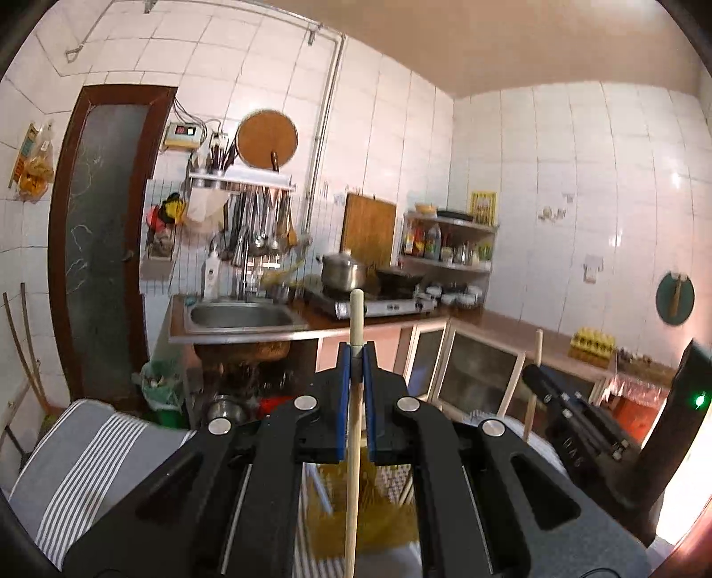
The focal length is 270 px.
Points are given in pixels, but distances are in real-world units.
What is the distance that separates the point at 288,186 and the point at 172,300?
2.871 feet

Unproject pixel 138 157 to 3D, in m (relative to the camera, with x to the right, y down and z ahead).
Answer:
(-1.124, -0.652, 0.975)

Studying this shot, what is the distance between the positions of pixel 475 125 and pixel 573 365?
7.035 ft

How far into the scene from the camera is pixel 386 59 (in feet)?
5.512

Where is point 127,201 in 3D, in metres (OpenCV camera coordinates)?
(-1.171, -0.418, 1.003)

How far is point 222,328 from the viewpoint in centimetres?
94.4

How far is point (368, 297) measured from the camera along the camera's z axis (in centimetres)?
148.0

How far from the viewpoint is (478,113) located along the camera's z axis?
2.020 m

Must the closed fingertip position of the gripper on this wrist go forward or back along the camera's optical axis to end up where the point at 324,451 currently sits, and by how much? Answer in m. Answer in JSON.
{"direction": "back", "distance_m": 0.067}

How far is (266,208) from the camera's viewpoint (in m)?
1.413

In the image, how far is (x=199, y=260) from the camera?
4.270 feet

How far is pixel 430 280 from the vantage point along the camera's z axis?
2366 millimetres

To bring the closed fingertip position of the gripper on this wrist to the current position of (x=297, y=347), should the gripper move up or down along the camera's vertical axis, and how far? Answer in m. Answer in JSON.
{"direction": "down", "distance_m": 0.271}

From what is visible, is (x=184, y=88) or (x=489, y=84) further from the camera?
(x=489, y=84)

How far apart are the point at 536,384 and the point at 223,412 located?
1312 mm

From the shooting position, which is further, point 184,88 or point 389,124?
point 389,124

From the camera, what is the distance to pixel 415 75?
188.6cm

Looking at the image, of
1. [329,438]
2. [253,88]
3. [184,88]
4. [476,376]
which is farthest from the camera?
[476,376]

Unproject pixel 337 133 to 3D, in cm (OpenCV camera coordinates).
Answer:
(-11.6, -98.4, 161.4)

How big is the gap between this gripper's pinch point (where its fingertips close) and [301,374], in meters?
1.233

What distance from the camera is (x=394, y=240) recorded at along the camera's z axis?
2.064 meters

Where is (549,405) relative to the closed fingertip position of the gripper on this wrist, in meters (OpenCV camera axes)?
(0.129, 0.047, 0.005)

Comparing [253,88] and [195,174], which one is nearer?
[195,174]

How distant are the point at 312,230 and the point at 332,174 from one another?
0.385 m

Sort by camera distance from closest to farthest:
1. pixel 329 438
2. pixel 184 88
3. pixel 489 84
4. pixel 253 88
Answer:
pixel 329 438 → pixel 184 88 → pixel 253 88 → pixel 489 84

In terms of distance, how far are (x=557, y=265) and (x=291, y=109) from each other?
2.047 m

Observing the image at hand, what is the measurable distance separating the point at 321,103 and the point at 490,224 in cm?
157.2
